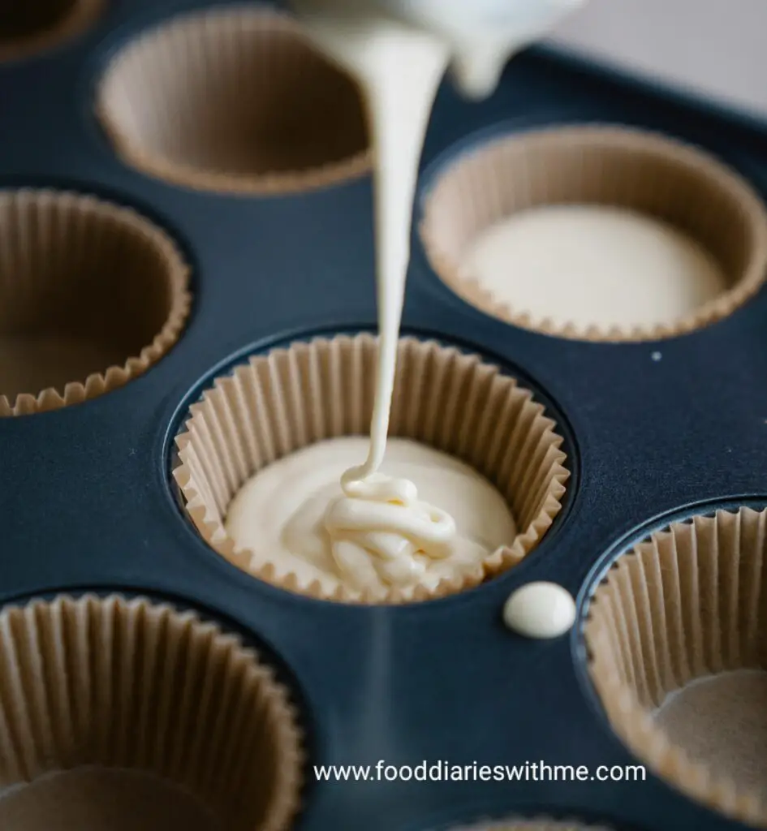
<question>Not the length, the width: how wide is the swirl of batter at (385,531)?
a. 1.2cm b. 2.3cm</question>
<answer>b. 2.3cm</answer>
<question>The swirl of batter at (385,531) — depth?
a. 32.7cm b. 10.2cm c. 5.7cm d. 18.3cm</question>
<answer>a. 32.7cm</answer>
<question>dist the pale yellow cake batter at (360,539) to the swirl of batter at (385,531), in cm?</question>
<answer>0.5cm</answer>
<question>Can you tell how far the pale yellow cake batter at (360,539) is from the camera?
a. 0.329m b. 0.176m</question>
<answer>a. 0.329m</answer>
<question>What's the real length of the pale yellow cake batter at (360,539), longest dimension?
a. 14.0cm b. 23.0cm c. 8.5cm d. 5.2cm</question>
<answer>d. 5.2cm</answer>
